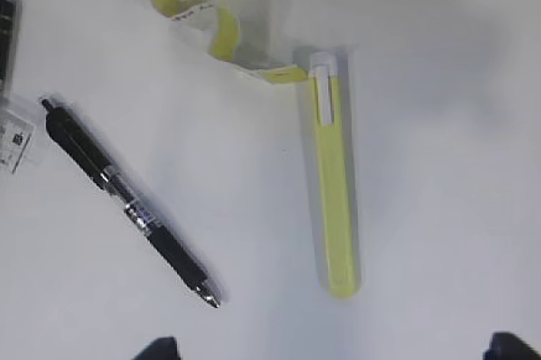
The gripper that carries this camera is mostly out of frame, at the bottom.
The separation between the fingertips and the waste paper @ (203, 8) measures 243mm.
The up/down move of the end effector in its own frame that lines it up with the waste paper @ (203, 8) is 45mm up.
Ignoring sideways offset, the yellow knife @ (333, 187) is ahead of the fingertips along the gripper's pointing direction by 196mm.
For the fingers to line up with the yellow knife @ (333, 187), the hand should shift 6mm right.
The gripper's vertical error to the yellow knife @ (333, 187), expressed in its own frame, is 40mm down.
